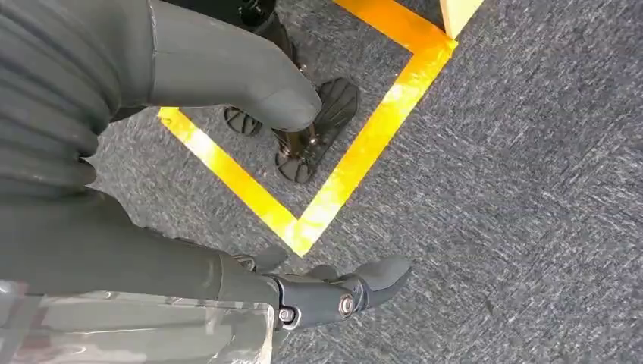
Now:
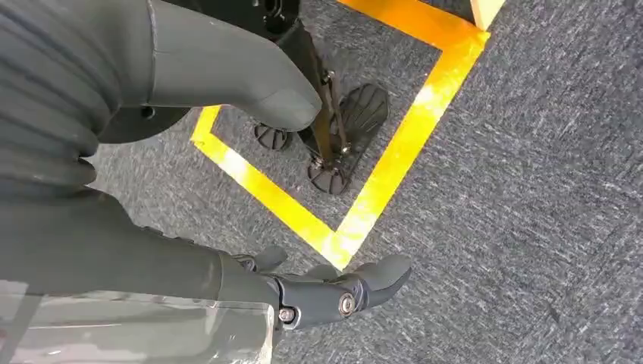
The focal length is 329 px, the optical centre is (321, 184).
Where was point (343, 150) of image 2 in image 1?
[311, 141]
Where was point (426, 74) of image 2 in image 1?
[396, 75]
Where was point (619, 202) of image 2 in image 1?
[552, 209]
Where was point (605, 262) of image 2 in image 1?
[535, 262]
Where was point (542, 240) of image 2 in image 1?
[486, 239]
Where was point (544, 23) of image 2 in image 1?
[506, 39]
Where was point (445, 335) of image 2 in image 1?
[393, 321]
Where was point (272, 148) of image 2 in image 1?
[241, 132]
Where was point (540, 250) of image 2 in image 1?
[482, 248]
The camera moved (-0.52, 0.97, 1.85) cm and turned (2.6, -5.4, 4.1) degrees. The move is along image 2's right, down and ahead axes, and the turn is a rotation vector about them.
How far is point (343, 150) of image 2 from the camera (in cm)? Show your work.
In image 1: (311, 141)
Lens distortion: small
Without the rotation = (311, 141) rotated by (-2.6, 5.4, -4.1) degrees = (339, 156)
Shift in y = 156 - 150 = 6 px, too small to triangulate
Estimated depth ≈ 67.3 cm
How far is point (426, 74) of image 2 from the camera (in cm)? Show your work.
In image 1: (396, 75)
Lens distortion: small
Without the rotation = (396, 75) rotated by (-2.6, 5.4, -4.1) degrees = (420, 83)
Shift in y = 83 - 74 = 9 px, too small to triangulate
Estimated depth ≈ 63.4 cm
